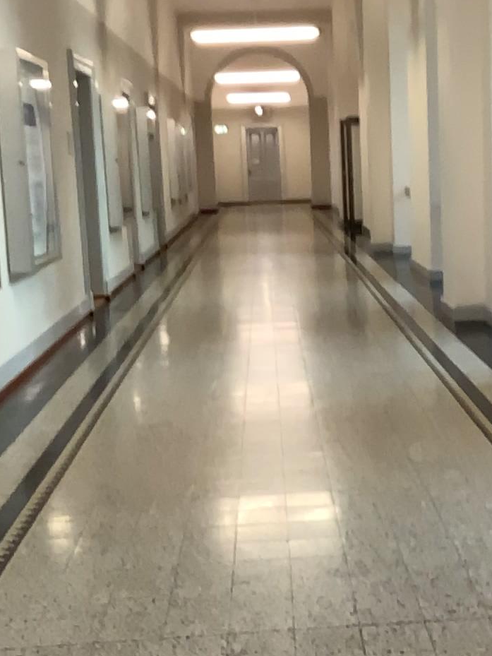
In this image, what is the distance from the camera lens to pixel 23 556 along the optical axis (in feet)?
13.9

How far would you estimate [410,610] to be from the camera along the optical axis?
3.54 meters

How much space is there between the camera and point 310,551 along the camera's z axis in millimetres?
4099

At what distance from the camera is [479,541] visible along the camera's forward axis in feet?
13.4
